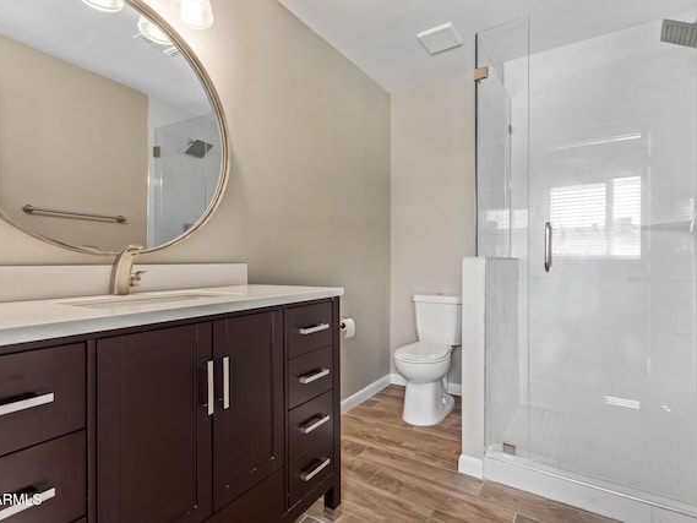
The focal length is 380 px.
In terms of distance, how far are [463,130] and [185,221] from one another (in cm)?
221

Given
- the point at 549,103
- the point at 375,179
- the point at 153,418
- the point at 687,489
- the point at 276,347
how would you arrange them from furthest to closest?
1. the point at 375,179
2. the point at 549,103
3. the point at 687,489
4. the point at 276,347
5. the point at 153,418

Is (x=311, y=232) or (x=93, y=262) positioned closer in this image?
(x=93, y=262)

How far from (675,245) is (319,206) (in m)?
2.01

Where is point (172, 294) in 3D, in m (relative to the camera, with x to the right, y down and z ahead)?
(-0.65, 0.12, 1.39)

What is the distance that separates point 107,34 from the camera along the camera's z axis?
135 cm

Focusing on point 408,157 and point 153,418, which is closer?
point 153,418

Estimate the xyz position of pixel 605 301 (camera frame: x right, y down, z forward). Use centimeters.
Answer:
(157, 25, 232)

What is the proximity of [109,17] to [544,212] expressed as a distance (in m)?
2.49

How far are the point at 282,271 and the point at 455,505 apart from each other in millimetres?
1352

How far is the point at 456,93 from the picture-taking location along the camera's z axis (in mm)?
2922

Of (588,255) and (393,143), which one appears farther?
(393,143)

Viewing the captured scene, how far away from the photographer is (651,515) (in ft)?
4.79

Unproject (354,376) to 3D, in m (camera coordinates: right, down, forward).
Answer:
(0.04, 0.81, 2.68)

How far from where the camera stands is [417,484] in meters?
1.75

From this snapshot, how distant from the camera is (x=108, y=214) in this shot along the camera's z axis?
1.35 m

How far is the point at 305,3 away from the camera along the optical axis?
81.8 inches

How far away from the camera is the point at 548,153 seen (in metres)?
2.51

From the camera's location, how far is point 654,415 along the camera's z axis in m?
2.04

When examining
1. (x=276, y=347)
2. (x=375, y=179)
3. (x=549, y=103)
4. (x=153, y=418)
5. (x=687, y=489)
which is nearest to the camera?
(x=153, y=418)

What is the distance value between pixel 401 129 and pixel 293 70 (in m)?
1.25

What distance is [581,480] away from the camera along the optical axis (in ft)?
5.27

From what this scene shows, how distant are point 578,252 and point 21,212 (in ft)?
9.05
